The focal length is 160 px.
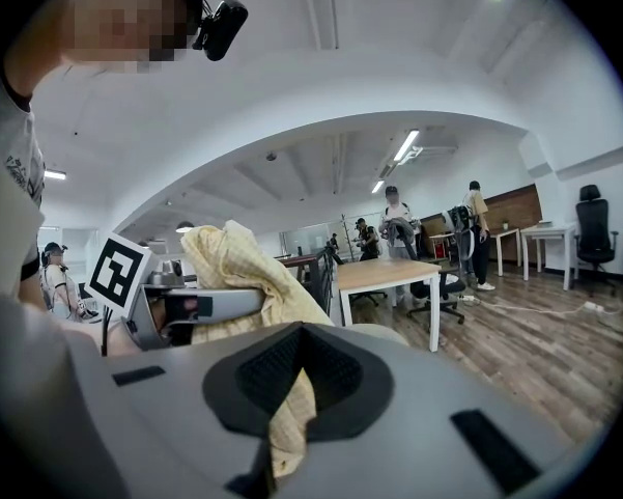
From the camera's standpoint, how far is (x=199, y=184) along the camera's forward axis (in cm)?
353.4

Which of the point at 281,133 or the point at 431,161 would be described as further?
the point at 431,161

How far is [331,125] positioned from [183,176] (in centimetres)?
167.0

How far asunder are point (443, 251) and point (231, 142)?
546.1 cm

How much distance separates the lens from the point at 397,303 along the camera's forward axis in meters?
2.07

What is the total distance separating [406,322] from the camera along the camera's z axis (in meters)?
1.55

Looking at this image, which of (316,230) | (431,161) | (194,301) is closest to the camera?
(194,301)

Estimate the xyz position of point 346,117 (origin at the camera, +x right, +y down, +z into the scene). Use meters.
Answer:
(0.314, -1.163, 1.127)

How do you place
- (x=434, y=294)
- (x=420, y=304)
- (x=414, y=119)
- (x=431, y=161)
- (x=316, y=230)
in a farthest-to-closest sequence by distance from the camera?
(x=316, y=230), (x=431, y=161), (x=420, y=304), (x=414, y=119), (x=434, y=294)

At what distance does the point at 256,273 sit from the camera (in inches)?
6.51

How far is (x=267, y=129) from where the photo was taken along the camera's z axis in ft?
4.04

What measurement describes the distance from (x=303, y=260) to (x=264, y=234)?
5.21 m

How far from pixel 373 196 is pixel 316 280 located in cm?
575.6

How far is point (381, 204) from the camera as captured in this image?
5.85 m

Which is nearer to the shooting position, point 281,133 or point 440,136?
point 281,133

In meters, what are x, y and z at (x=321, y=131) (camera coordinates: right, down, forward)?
(0.100, -1.117, 1.272)

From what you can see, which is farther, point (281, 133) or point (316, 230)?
point (316, 230)

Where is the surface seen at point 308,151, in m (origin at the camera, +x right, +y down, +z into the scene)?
(-0.073, -2.409, 3.503)

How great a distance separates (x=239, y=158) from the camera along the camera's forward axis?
4.644 feet

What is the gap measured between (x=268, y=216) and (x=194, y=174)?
4.63 metres

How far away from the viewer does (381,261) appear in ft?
5.90

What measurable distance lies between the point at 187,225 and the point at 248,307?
426.4 centimetres

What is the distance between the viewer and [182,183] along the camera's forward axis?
1489 millimetres
